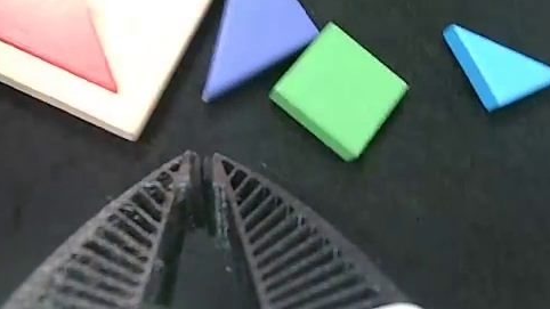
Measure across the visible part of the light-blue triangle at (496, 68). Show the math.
Actual span ≈ 2.4 cm
Endpoints: (481, 103), (506, 47)
Span in the image = sqrt((506 - 481)^2 + (103 - 47)^2) = 61 px
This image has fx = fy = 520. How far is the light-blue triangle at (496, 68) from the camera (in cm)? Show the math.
Distance = focal length * actual span / span in the image = 520 * 2.4 / 61 = 20.5 cm
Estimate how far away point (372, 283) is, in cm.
8.9
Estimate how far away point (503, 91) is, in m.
0.191
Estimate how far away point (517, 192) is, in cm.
18.7
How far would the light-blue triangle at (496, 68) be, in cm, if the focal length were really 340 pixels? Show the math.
Distance = focal length * actual span / span in the image = 340 * 2.4 / 61 = 13.4 cm
